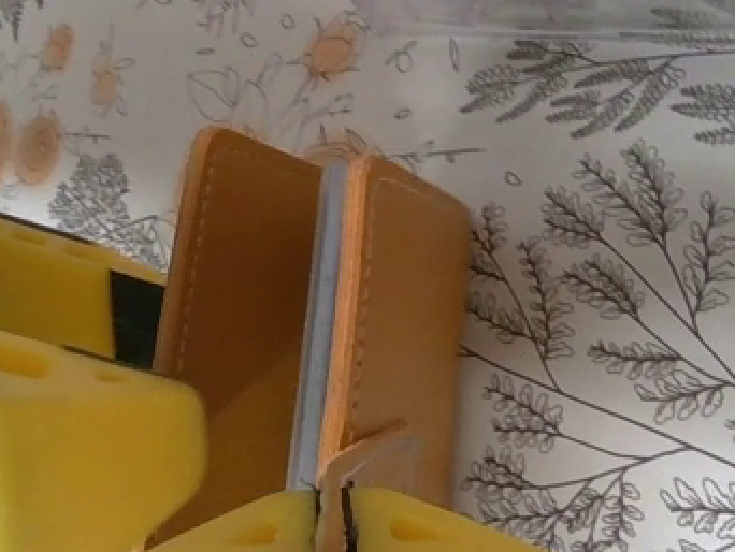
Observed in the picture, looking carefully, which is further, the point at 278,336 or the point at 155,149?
the point at 155,149

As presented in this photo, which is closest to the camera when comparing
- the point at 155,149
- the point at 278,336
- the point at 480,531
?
the point at 480,531

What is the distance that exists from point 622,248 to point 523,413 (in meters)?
0.040

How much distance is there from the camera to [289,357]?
0.151 metres

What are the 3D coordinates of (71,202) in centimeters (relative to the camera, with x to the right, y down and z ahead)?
(-10.4, -2.6, 29.0)

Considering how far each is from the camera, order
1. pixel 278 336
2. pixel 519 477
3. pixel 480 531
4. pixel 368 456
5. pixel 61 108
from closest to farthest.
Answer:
pixel 480 531, pixel 368 456, pixel 278 336, pixel 519 477, pixel 61 108

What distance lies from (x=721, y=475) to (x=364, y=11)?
0.129 m

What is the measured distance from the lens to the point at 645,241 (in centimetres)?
16.9

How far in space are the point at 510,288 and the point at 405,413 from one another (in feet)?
0.161

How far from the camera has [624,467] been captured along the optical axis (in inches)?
6.59

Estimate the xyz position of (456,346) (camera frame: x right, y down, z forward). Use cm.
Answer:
(1.9, 1.5, 18.6)

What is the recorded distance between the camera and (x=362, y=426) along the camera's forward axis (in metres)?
0.127

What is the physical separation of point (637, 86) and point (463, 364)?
0.070m

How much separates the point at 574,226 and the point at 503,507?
0.061 m

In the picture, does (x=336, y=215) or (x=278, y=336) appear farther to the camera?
(x=278, y=336)

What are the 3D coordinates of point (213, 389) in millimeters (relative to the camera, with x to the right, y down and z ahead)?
(-25, 18, 137)

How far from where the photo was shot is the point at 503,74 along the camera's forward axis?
0.192 m

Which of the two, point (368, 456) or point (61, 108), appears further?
point (61, 108)

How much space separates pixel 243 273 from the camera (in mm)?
141

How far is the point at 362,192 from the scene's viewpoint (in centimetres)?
12.6

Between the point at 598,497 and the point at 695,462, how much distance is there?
0.79 inches

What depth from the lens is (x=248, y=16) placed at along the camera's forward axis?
246 mm

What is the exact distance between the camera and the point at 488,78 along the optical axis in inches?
7.66
